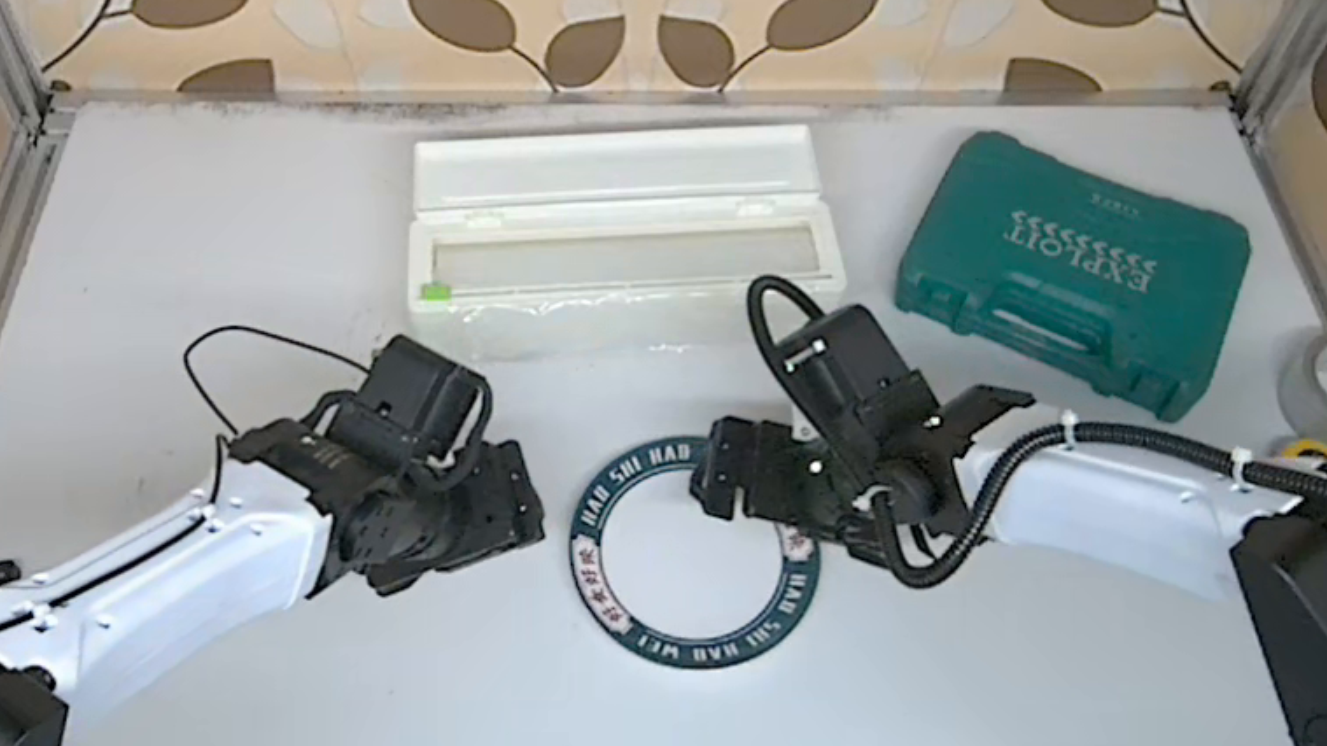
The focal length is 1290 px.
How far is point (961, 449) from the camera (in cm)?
66.1
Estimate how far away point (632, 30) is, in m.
1.206
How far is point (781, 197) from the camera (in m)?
1.053
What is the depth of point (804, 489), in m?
0.823
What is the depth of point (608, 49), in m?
1.225
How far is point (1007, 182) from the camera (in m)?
1.121
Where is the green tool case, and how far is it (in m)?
(1119, 288), 1.030 m
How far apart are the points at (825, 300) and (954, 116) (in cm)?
32.8
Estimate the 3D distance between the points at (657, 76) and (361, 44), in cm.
28.6
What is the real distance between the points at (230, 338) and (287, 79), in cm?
49.5
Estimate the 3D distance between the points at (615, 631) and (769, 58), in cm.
57.9
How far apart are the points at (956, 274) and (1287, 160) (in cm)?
45.0
